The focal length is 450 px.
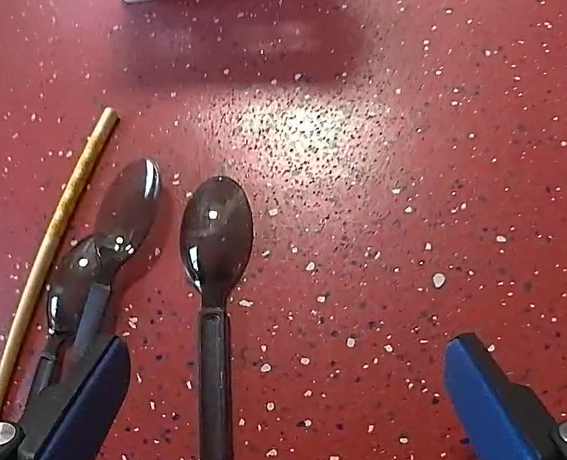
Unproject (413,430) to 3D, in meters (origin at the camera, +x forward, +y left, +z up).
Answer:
(0.138, -0.044, -0.068)

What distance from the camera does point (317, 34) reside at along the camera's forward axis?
0.737 ft

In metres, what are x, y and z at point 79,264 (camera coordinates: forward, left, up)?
(0.191, 0.092, -0.016)

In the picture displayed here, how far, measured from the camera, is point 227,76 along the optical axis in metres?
0.227

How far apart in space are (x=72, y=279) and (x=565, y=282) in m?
0.204

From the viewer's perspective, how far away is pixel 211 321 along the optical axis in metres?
0.169

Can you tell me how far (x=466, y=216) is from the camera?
6.49 inches

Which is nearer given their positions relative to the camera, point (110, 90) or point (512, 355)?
point (512, 355)

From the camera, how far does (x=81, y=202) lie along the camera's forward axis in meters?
0.215

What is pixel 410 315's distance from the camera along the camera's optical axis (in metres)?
0.155

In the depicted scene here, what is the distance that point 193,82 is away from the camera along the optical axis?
0.758ft

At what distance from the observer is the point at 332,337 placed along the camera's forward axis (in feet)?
0.520

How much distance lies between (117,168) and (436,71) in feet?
0.538

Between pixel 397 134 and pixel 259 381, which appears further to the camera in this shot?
pixel 397 134

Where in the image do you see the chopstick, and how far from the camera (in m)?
[46, 252], 0.200 m

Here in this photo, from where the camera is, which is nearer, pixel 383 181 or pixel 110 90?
pixel 383 181

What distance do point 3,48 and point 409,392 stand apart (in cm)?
40.2

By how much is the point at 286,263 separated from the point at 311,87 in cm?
8.9
